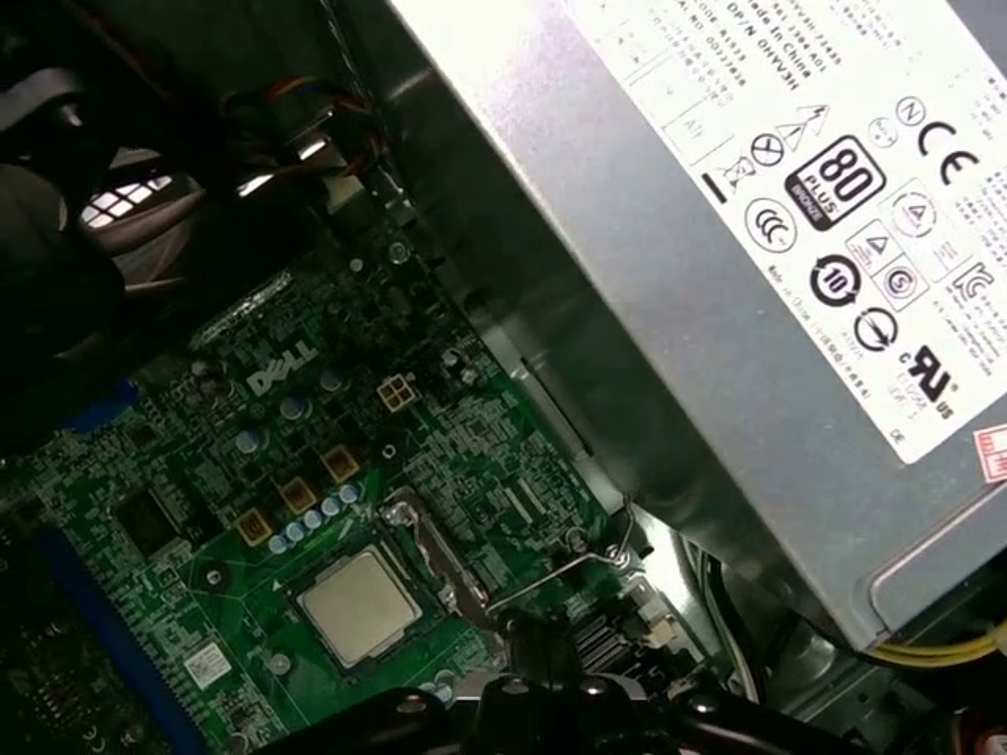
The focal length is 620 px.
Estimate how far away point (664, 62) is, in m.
0.082
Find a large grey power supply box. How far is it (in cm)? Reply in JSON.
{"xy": [726, 213], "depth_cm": 8.2}
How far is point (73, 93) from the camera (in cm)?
8.2
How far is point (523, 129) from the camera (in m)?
0.082
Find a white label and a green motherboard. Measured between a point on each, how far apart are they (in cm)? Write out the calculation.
White label: pixel (208, 667), depth ≈ 21.6 cm
Green motherboard: pixel (222, 510), depth ≈ 21.8 cm
Offset across the image ≈ 5.5 cm
Depth offset = 21.8 − 21.6 = 0.2 cm
Total distance = √(offset across the image² + depth offset²) = √(5.5² + 0.2²) = 5.5 cm
